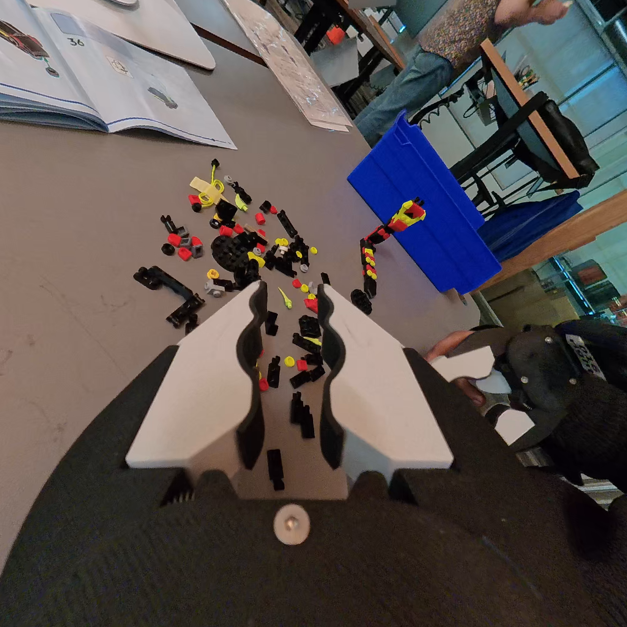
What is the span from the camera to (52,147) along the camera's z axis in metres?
0.172

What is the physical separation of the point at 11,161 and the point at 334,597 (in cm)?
23.0

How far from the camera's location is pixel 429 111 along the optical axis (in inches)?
122.59

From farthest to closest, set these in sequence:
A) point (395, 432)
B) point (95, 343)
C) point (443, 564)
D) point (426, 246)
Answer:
point (426, 246) > point (95, 343) > point (395, 432) > point (443, 564)

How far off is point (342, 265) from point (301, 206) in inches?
3.27

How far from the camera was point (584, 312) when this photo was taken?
184.55 inches

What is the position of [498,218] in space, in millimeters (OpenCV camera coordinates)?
(1075, -556, 1866)

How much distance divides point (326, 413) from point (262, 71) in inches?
21.89

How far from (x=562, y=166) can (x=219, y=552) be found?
1837 millimetres

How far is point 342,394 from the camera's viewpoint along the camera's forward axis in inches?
3.11

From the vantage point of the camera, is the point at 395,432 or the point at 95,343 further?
the point at 95,343

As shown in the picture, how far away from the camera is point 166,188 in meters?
0.221

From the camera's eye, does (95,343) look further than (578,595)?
Yes

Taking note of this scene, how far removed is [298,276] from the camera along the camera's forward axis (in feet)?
0.947

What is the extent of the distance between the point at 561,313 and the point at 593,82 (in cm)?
380.3

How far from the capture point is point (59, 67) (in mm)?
183

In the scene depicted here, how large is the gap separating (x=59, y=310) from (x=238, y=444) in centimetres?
13.0

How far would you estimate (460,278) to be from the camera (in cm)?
53.7

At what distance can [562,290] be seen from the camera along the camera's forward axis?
4416 millimetres

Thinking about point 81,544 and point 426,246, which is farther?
point 426,246

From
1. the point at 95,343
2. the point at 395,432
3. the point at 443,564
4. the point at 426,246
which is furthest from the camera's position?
the point at 426,246

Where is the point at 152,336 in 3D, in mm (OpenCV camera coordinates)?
(-90, 13, 165)

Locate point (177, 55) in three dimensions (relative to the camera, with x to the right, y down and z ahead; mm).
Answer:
(-140, -261, 306)
